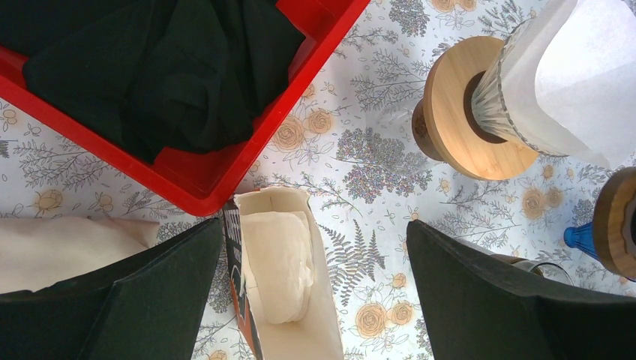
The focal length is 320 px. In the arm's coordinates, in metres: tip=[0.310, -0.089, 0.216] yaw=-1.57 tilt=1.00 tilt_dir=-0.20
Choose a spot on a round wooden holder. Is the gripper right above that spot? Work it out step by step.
Round wooden holder: at (489, 157)
Spot straight below the gripper: (283, 220)
Offset right in the image ≈ 0.163 m
Offset up in the image ≈ 0.051 m
Image right, in the arm's axes = (cos(yaw), sin(yaw)) = (cos(-1.57), sin(-1.57)) = (0.001, -1.000)
Image up, in the arm's axes = (-sin(yaw), cos(yaw)) = (1.000, 0.001)
Move = offset right * image right + offset up * image up = 0.163 * (0.001, -1.000) + 0.051 * (1.000, 0.001) = (0.051, -0.163) m
New position = tip + move = (0.310, -0.089) + (0.051, -0.163) = (0.361, -0.252) m
Length of the move = sqrt(0.051^2 + (-0.163)^2) = 0.171 m
Lined up (within 0.02 m)? 0.171 >= 0.02, so no
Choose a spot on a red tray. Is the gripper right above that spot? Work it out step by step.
Red tray: at (193, 179)
Spot straight below the gripper: (283, 220)
Offset right in the image ≈ -0.069 m
Offset up in the image ≈ 0.038 m
Image right, in the arm's axes = (cos(yaw), sin(yaw)) = (cos(-1.57), sin(-1.57)) = (0.001, -1.000)
Image up, in the arm's axes = (-sin(yaw), cos(yaw)) = (1.000, 0.001)
Move = offset right * image right + offset up * image up = -0.069 * (0.001, -1.000) + 0.038 * (1.000, 0.001) = (0.038, 0.069) m
New position = tip + move = (0.310, -0.089) + (0.038, 0.069) = (0.348, -0.020) m
Length of the move = sqrt(0.038^2 + 0.069^2) = 0.079 m
Lined up (within 0.02 m)? 0.079 >= 0.02, so no
